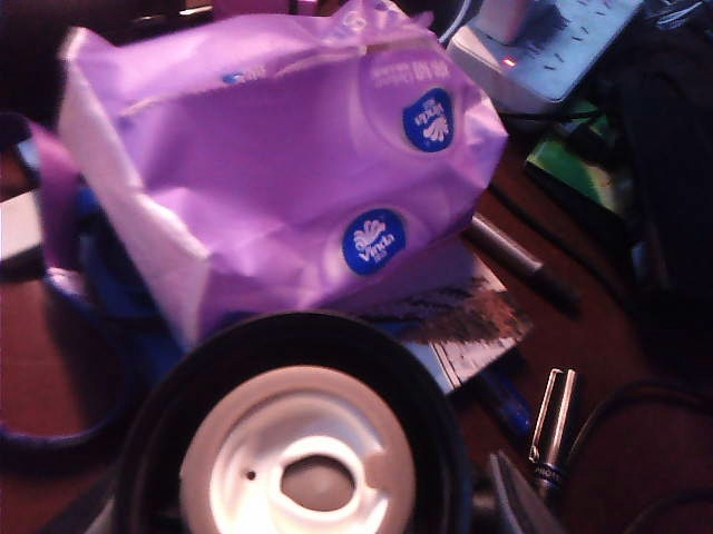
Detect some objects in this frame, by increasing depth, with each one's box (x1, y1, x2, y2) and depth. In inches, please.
white plastic object: [180, 366, 416, 534]; 3.5 in
purple tissue pack: [59, 0, 506, 346]; 6.0 in
black cable: [0, 348, 145, 469]; 6.9 in
purple lanyard: [0, 113, 79, 270]; 7.7 in
silver metal pen: [529, 368, 577, 505]; 8.2 in
book: [361, 257, 533, 393]; 8.4 in
blue pen: [472, 366, 533, 441]; 8.5 in
black cable: [567, 379, 713, 465]; 8.9 in
silver black pen: [463, 214, 579, 314]; 9.9 in
black cable: [489, 182, 636, 315]; 10.7 in
book: [525, 135, 636, 256]; 11.0 in
white power strip: [448, 0, 642, 113]; 11.5 in
black cable: [498, 109, 604, 122]; 11.8 in

